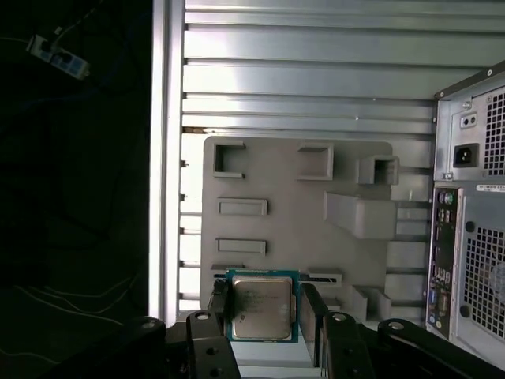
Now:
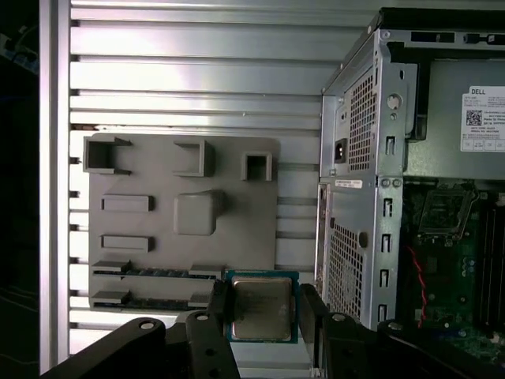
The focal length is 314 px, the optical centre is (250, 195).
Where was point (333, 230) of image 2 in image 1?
[473, 233]
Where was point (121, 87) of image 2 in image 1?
[235, 90]
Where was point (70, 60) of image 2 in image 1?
[183, 63]
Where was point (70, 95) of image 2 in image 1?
[182, 98]
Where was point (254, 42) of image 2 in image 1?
[368, 47]
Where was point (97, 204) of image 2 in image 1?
[212, 208]
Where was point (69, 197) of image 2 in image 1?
[180, 200]
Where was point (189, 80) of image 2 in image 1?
[303, 84]
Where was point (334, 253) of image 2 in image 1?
[474, 256]
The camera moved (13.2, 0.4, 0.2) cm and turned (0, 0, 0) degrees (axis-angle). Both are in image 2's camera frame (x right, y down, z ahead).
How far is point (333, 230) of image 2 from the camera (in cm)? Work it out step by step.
In image 1: (473, 233)
Lens distortion: small
Without the rotation = (473, 233) rotated by (0, 0, 0) degrees = (473, 233)
Parallax in x = 473 - 333 = 140 px
Pixels from centre = 473 - 250 = 223 px
Depth = (focal length * move right - pixels from centre * move ahead) / parallax = (314 * 13.2 - 223 * 0.2) / 140 = (4144.8 - 44.6) / 140 = 4100.2 / 140 = 29.3 cm
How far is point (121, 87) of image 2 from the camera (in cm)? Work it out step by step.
In image 1: (235, 90)
Lens distortion: small
Without the rotation = (235, 90) rotated by (0, 0, 0) degrees = (235, 90)
Parallax in x = 235 - 121 = 114 px
Pixels from centre = 235 - 250 = -15 px
Depth = (focal length * move right - pixels from centre * move ahead) / parallax = (314 * 13.2 - (-15) * 0.2) / 114 = (4144.8 - (-3)) / 114 = 4147.8 / 114 = 36.4 cm
